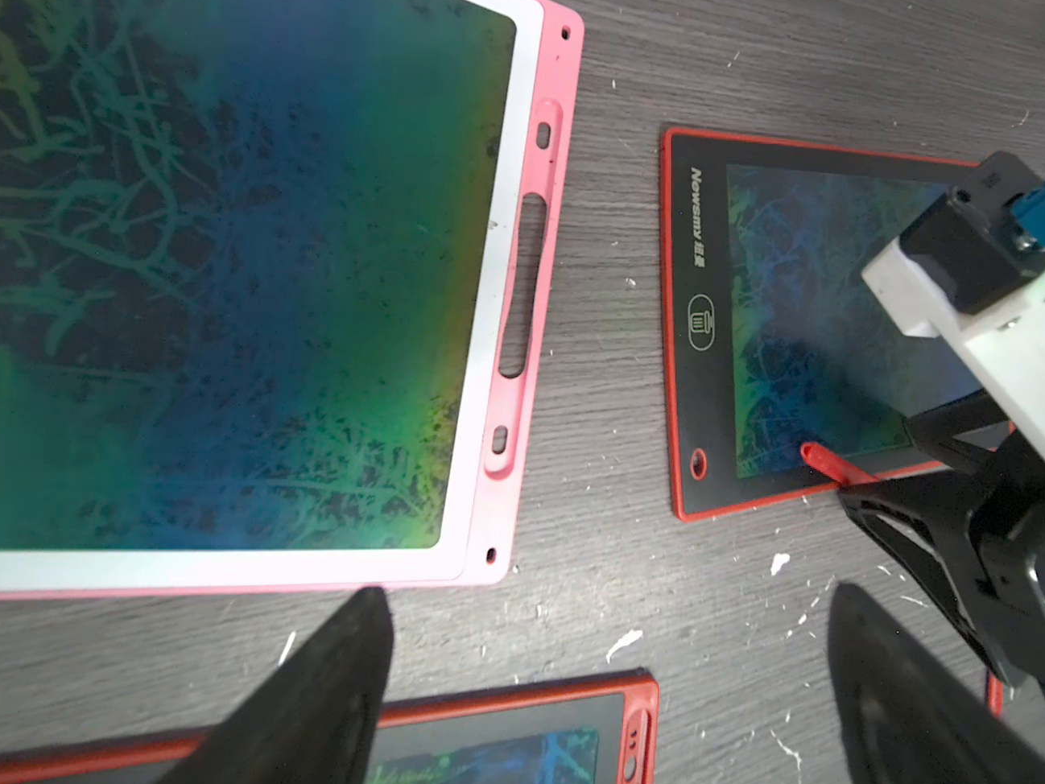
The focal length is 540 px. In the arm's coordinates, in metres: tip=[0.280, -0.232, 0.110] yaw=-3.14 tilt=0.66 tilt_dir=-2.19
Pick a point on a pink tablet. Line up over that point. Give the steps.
Pink tablet: pixel (530, 98)
Going straight down, the gripper lands at: (478, 497)
Gap right in the image: about 0.016 m
Gap up in the image: about 0.127 m
Image right, in the arm's axes = (cos(yaw), sin(yaw)) = (cos(-3.14), sin(-3.14)) = (-1.000, -0.002)
Image up, in the arm's axes = (-sin(yaw), cos(yaw)) = (0.002, -1.000)
Move = gap right * image right + gap up * image up = 0.016 * (-1.000, -0.002) + 0.127 * (0.002, -1.000) = (-0.016, -0.127) m
Goal = tip + move = (0.280, -0.232) + (-0.016, -0.127) = (0.264, -0.359) m
Distance to move = sqrt((-0.016)^2 + (-0.127)^2) = 0.128 m
Lined up to begin with (within 0.02 m)? 0.128 >= 0.02, so no
